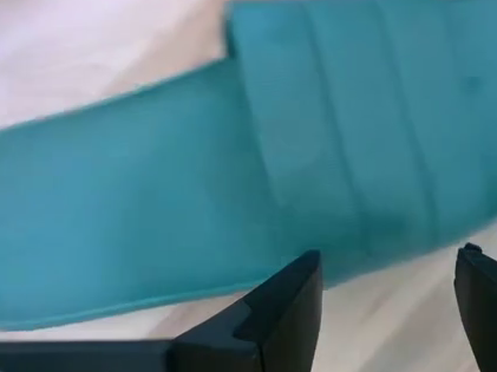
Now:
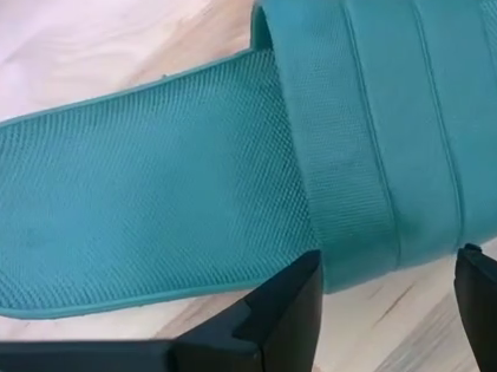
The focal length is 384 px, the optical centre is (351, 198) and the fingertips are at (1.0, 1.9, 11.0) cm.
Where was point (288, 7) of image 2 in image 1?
[254, 15]
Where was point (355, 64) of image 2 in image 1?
[320, 68]
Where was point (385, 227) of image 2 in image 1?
[355, 227]
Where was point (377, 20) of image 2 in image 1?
[342, 23]
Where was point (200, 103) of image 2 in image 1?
[175, 112]
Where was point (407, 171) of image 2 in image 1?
[376, 172]
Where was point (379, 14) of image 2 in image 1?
[344, 18]
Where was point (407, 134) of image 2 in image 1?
[374, 134]
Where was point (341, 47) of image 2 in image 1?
[306, 52]
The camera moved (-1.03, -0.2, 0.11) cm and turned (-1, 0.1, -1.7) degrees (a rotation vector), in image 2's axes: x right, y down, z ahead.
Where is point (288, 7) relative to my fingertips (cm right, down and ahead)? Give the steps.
In image 1: (254, 15)
Lens distortion: small
Corrected for the turn = (254, 15) rotated by (1, -0.1, 1.7) degrees = (258, 4)
Shift in x = 258 − 288 = -30 px
Pixels from centre = 258 − 351 = -93 px
Depth = (focal length × move right − pixels from centre × move ahead) / shift = (384 × (-1.03) − (-93) × 0.11) / (-30) = (-395.52 − (-10.23)) / (-30) = -385.29 / (-30) = 12.8 cm
Right of the camera = (x − centre x) × depth / focal length = (288 − 351) × 12.8 / 384 = -2.1 cm
Down from the camera = (y − centre y) × depth / focal length = (7 − 198) × 12.8 / 384 = -6.4 cm
From the fingertips = (right, down, depth) − fingertips = (-2.1, -6.4, 12.8) − (1.0, 1.9, 11.0) = (-3.1, -8.3, 1.8) cm
Between the fingers? no
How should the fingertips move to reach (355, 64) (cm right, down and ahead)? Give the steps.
In image 1: (320, 68)
Lens distortion: small
Corrected for the turn = (320, 68) rotated by (1, -0.1, 1.7) degrees = (323, 60)
Shift in x = 323 − 355 = -32 px
Pixels from centre = 323 − 351 = -28 px
Depth = (focal length × move right − pixels from centre × move ahead) / shift = (384 × (-1.03) − (-28) × 0.11) / (-32) = (-395.52 − (-3.08)) / (-32) = -392.44 / (-32) = 12.3 cm
Right of the camera = (x − centre x) × depth / focal length = (355 − 351) × 12.3 / 384 = 0.1 cm
Down from the camera = (y − centre y) × depth / focal length = (64 − 198) × 12.3 / 384 = -4.3 cm
From the fingertips = (right, down, depth) − fingertips = (0.1, -4.3, 12.3) − (1.0, 1.9, 11.0) = (-0.9, -6.2, 1.3) cm
Between the fingers? no
